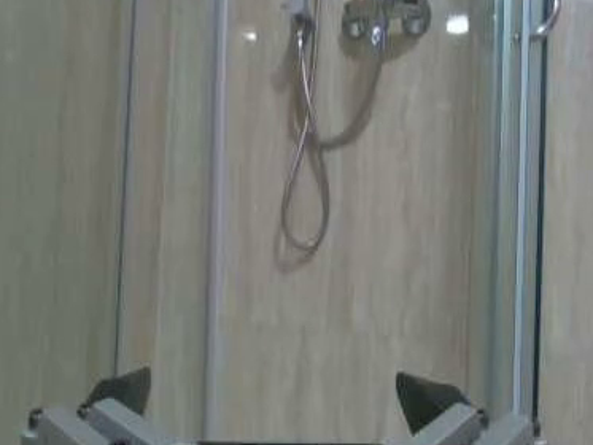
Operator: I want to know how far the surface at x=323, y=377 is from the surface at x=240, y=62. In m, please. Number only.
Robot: 0.62
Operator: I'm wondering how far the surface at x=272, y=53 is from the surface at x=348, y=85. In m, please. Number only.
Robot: 0.21
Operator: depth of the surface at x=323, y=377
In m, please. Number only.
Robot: 1.29
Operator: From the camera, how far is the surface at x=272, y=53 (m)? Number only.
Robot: 1.37
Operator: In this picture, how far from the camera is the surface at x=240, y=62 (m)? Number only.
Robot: 1.30
